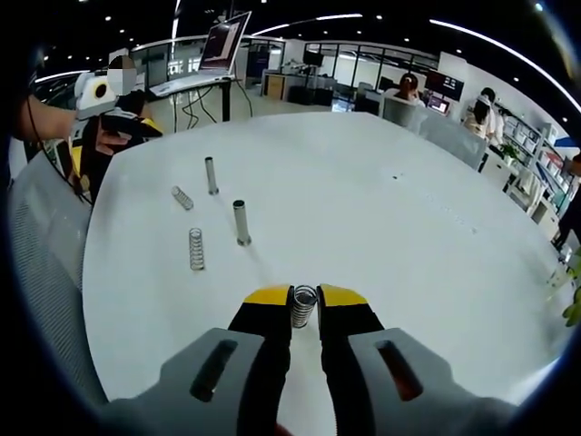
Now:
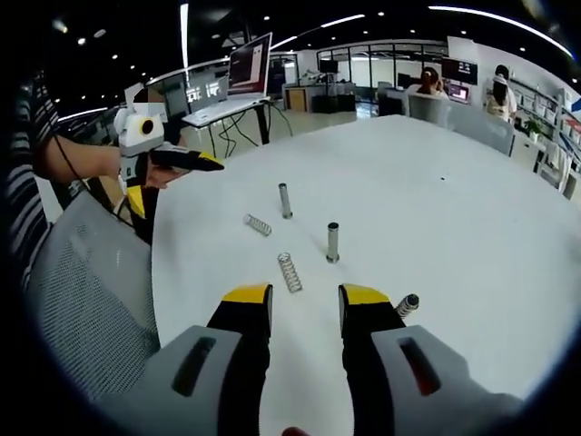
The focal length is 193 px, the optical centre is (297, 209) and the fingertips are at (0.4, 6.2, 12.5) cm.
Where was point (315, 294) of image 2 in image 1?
[217, 276]
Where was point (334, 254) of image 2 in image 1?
[245, 236]
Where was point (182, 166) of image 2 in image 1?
[126, 132]
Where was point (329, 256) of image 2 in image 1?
[240, 238]
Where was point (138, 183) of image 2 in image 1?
[81, 144]
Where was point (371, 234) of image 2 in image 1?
[295, 222]
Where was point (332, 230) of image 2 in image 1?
[237, 208]
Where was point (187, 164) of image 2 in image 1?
[130, 130]
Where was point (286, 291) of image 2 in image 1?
[189, 268]
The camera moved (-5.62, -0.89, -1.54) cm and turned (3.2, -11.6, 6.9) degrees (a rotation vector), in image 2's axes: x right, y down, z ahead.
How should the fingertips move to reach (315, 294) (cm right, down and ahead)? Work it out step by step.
In image 1: (217, 276)
Lens distortion: too large to triangulate
Depth: about 19.8 cm
Right of the camera: about 1.9 cm
Down from the camera: about 9.5 cm
From the fingertips = (right, down, depth) - fingertips = (1.9, 9.5, 19.8) - (0.4, 6.2, 12.5) = (1.5, 3.3, 7.3) cm
Between the fingers? no
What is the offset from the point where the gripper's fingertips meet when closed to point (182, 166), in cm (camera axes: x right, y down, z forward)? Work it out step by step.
In image 1: (126, 132)
Lens distortion: too large to triangulate
Depth: about 26.1 cm
Right of the camera: about -18.4 cm
Down from the camera: about -6.7 cm
From the fingertips = (right, down, depth) - fingertips = (-18.4, -6.7, 26.1) - (0.4, 6.2, 12.5) = (-18.8, -12.9, 13.6) cm
Between the fingers? no
